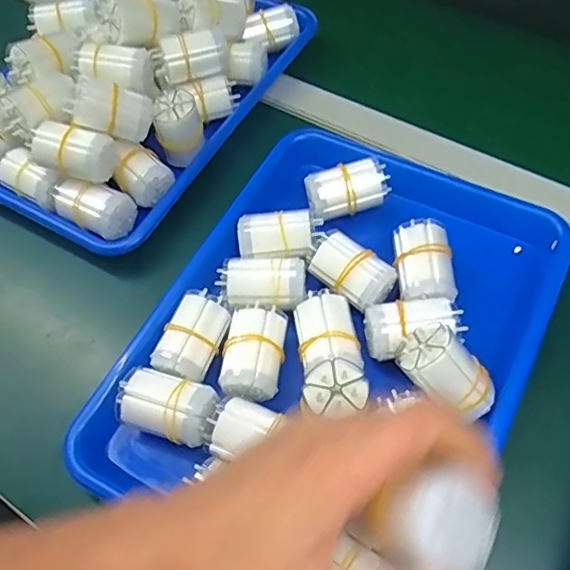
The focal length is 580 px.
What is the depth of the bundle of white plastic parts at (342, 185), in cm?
45.6
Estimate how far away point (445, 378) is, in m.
0.347
